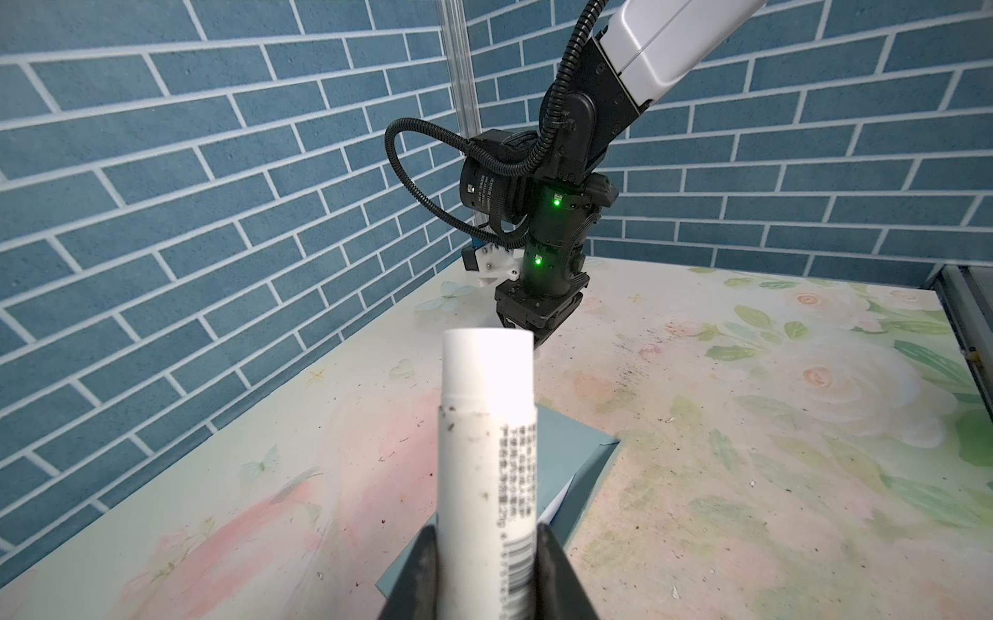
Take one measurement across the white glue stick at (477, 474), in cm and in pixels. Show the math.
True span ≈ 2.3 cm
Opposite edges: (438, 474), (536, 474)
Apparent span = 536 - 438 = 98 px
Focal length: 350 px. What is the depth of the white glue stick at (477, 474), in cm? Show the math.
Depth = focal length * true span / apparent span = 350 * 2.3 / 98 = 8.2 cm
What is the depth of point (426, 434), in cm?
39.3
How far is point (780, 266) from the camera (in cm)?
55.8
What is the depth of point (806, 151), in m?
0.47
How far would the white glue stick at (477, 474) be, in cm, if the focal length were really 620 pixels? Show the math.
Depth = focal length * true span / apparent span = 620 * 2.3 / 98 = 14.6 cm
